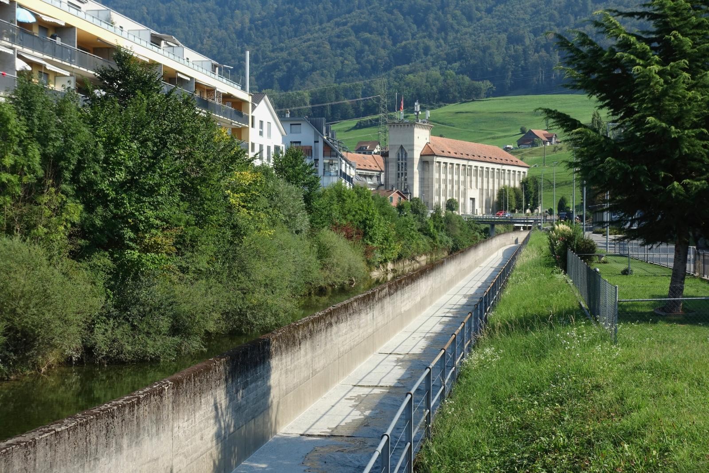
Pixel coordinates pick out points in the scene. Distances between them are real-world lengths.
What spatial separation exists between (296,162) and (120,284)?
35.2 metres

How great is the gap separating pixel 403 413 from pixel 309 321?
3.12m

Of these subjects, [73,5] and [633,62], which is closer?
[633,62]

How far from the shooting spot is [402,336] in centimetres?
2912

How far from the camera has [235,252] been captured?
119 ft

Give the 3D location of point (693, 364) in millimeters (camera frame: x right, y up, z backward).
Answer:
(5424, -2048, -12273)

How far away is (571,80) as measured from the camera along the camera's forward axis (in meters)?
22.7

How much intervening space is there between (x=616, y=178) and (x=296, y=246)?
27.9 m

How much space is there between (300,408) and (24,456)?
8766 millimetres

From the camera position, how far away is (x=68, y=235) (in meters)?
27.9

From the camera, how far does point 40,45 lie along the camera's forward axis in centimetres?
3703

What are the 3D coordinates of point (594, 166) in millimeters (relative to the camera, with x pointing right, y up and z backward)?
(6557, 1910, -20938)

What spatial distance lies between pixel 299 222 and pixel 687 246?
32689 millimetres

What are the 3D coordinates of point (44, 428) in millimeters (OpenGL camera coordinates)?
(-3643, -2257, -9008)

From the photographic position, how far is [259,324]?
111 feet

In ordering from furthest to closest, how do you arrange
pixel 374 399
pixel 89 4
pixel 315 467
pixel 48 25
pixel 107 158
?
1. pixel 89 4
2. pixel 48 25
3. pixel 107 158
4. pixel 374 399
5. pixel 315 467

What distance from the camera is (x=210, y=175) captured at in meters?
35.3

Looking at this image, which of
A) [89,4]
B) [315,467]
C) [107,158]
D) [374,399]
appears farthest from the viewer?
[89,4]

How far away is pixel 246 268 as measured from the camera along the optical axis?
3506cm

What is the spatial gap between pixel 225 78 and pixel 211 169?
30095mm

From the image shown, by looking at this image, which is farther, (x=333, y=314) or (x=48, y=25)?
(x=48, y=25)

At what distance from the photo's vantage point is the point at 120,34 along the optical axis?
45.0m

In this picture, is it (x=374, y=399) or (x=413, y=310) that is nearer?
(x=374, y=399)
